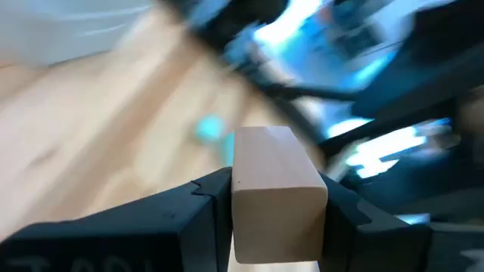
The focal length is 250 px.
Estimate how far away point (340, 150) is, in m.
0.58
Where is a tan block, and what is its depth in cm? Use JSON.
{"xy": [280, 190], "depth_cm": 7.8}
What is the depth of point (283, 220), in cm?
8.0
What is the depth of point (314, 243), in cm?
8.3
